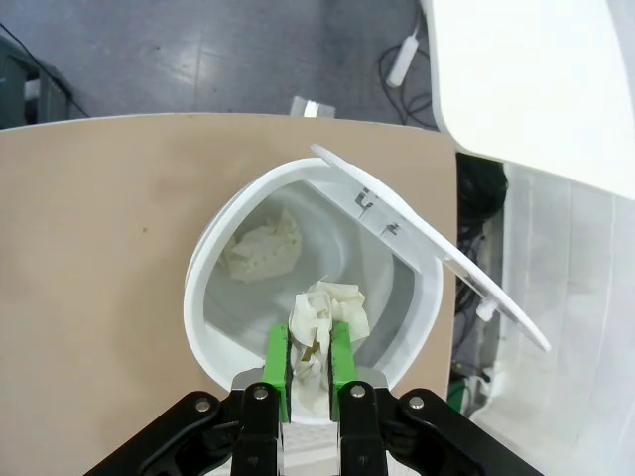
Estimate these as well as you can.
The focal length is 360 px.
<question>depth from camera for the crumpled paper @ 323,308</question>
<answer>13.6 centimetres</answer>
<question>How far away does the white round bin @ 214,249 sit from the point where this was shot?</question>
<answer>16.0 centimetres</answer>
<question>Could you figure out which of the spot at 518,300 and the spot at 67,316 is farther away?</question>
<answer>the spot at 518,300</answer>
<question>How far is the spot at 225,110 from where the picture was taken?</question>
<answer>111.1 centimetres</answer>
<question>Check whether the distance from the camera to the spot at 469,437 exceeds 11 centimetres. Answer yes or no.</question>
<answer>no</answer>
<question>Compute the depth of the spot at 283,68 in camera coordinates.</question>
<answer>116.2 centimetres</answer>
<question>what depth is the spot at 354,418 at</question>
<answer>8.7 centimetres</answer>
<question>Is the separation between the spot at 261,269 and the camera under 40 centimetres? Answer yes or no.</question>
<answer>yes</answer>
